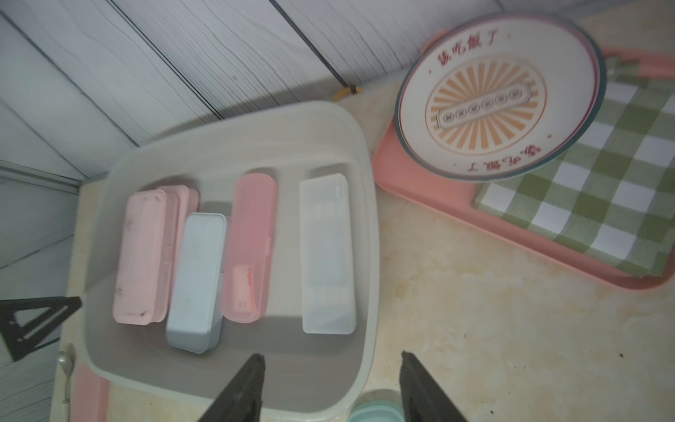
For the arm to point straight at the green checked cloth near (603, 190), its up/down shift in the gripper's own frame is 9 millimeters up.
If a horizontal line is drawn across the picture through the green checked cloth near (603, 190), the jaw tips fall below it.
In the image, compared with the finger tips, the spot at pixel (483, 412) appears lower.
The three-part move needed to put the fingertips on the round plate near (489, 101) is 190 millimeters right, 81 millimeters up and 261 millimeters forward.
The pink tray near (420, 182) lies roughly 267 millimeters from the fingertips.
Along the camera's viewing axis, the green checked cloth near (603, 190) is 235 millimeters out.
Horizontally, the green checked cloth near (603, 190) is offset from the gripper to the right.
